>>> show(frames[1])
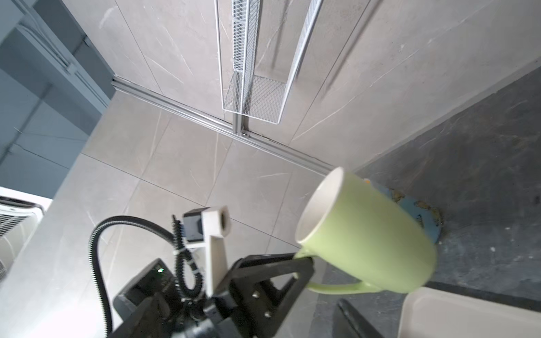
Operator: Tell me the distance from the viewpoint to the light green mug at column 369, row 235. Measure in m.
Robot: 0.203
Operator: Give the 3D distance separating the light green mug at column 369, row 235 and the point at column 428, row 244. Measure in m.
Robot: 0.060
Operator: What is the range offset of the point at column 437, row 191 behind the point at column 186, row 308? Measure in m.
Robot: 0.160
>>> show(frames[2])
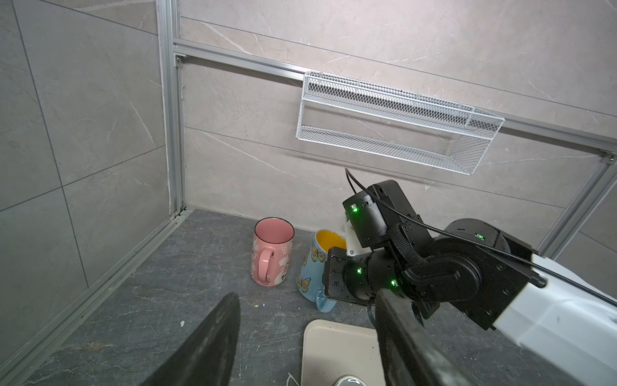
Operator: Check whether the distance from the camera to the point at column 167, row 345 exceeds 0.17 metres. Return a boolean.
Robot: true
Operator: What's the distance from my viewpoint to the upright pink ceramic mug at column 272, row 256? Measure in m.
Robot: 0.435
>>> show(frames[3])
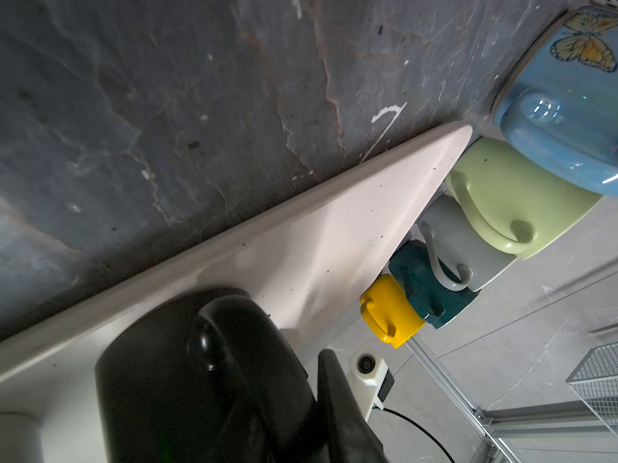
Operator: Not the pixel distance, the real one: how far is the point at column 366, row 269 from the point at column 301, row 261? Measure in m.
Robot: 0.185
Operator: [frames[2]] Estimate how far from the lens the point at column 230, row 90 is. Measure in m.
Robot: 0.582
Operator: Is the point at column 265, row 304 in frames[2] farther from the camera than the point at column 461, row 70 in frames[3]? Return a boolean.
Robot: true
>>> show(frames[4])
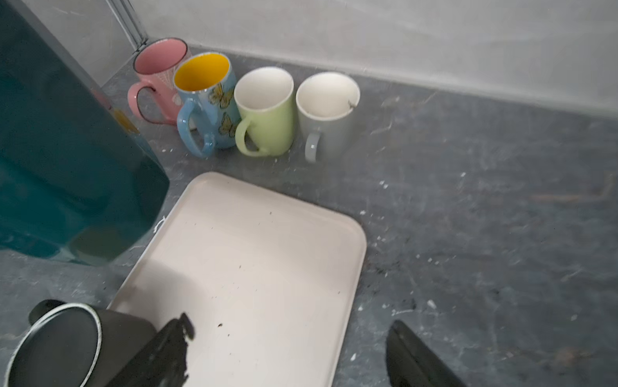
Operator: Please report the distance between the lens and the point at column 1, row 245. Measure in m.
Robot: 0.098
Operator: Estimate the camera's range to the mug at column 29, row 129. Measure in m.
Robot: 0.090
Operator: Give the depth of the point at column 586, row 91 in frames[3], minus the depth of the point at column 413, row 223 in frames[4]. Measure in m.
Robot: -0.184
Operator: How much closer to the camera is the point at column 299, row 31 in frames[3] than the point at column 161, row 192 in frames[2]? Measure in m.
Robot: 0.558
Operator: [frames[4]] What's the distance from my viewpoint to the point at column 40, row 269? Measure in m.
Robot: 0.346
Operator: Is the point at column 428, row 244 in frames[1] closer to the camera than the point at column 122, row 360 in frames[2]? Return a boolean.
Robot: true
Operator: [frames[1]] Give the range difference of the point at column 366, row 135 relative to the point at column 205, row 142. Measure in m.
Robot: -0.205
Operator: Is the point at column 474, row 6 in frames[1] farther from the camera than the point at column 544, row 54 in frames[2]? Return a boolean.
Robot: false
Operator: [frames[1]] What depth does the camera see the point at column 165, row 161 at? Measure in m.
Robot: 0.808
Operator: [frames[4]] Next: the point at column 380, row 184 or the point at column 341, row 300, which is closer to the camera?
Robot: point at column 341, row 300
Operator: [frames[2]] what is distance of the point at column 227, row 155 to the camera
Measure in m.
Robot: 0.648
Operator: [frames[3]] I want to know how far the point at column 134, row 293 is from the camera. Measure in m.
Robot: 0.082
